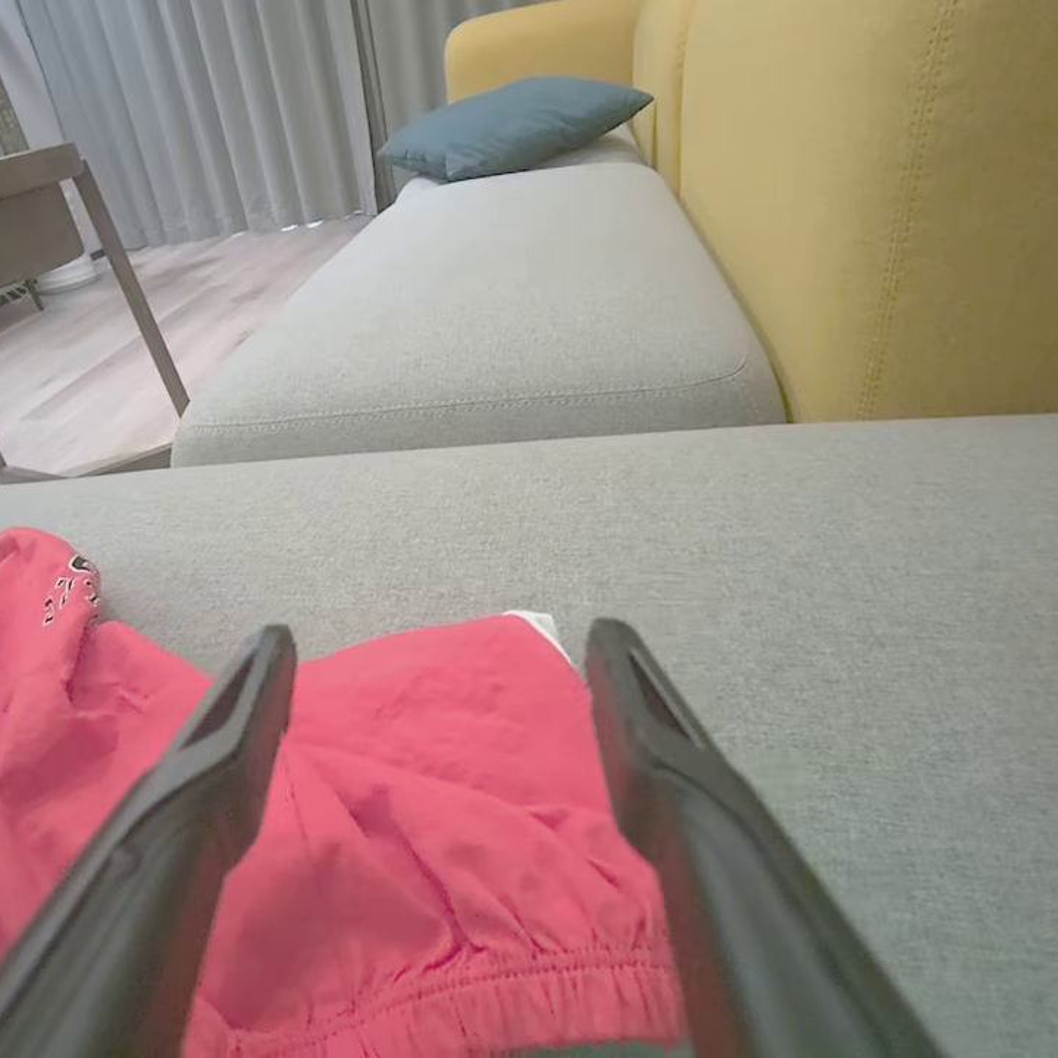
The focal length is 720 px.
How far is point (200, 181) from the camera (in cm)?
355.3
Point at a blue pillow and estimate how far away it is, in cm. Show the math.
Location: (537, 119)
Edge pixels: (400, 166), (629, 87)
Size in pixels = sqrt((629 - 400)^2 + (166 - 87)^2) = 242 px
True size ≈ 51.8 cm
Distance from the camera = focal length * true size / size in pixels = 720 * 51.8 / 242 = 154.1 cm
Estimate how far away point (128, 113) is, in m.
3.42
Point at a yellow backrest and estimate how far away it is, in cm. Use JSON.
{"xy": [1026, 193], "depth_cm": 40.2}
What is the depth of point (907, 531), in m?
0.30
